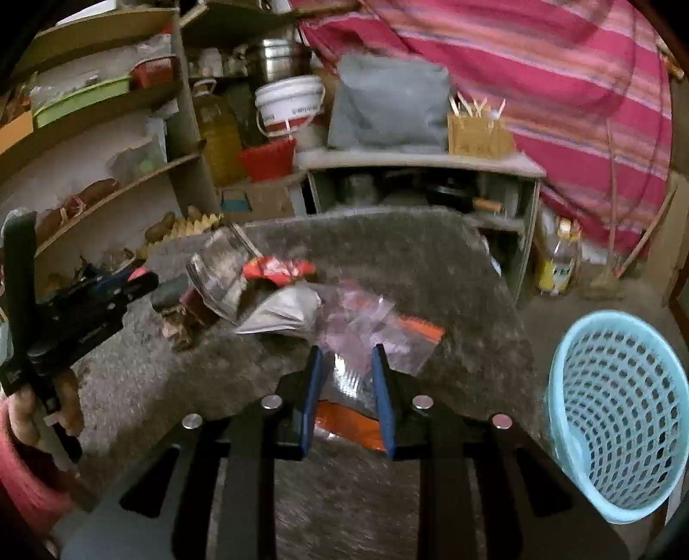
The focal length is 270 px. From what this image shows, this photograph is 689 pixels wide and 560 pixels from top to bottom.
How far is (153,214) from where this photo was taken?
849mm

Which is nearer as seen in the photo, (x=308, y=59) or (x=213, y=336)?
(x=213, y=336)

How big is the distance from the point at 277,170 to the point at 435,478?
95.1 centimetres

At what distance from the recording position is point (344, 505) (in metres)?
0.14

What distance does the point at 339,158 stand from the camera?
80.7cm

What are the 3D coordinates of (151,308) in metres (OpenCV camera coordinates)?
(-0.339, 0.043, 0.371)

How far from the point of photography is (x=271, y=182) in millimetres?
828

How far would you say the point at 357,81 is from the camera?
0.69 meters

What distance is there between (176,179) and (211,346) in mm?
952

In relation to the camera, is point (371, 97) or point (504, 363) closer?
point (504, 363)

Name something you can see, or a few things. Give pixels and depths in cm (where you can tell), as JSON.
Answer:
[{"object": "grey table", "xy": [409, 254], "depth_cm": 37.2}, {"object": "clear plastic wrapper", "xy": [359, 344]}]

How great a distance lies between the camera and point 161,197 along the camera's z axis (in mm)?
870

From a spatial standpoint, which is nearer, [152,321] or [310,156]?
[152,321]

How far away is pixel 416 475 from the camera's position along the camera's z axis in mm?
147

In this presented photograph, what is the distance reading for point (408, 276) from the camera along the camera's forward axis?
13.05 inches

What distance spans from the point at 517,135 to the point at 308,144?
0.87m

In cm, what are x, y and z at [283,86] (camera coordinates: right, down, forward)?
(-24.1, -76.1, 79.5)

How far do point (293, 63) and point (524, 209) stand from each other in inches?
40.02
